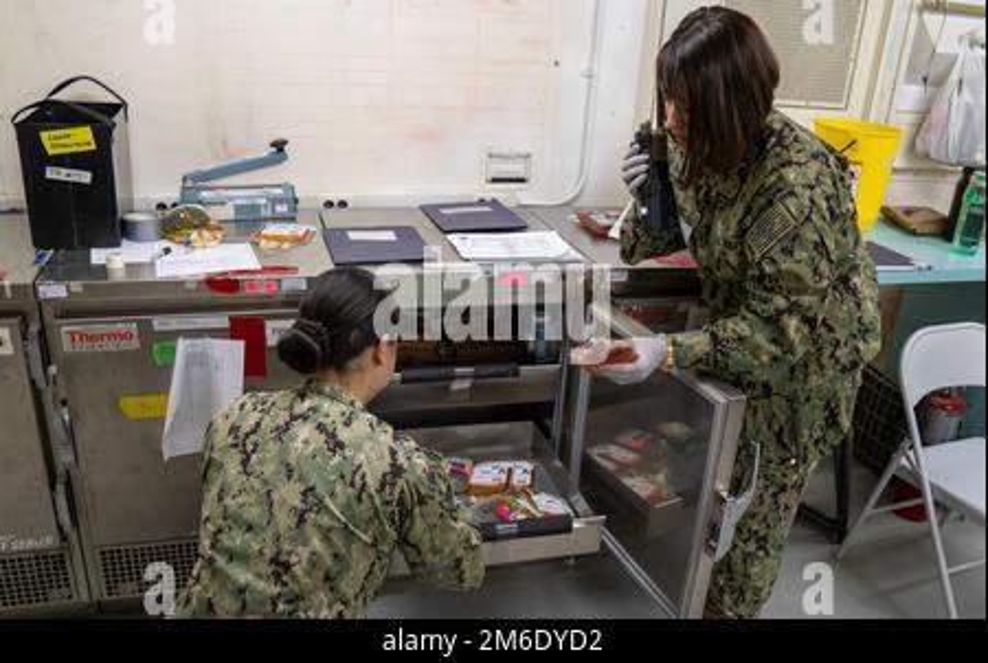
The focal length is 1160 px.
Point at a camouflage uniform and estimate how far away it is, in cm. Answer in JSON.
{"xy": [776, 323], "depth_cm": 219.2}
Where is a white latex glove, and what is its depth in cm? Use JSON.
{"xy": [624, 372], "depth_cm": 230.3}
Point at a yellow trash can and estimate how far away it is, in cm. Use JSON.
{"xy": [866, 161], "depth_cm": 293.2}
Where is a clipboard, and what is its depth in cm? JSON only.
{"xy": [473, 218], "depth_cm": 288.4}
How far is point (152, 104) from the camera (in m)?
2.785
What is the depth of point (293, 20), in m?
2.807
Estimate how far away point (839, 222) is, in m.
2.217
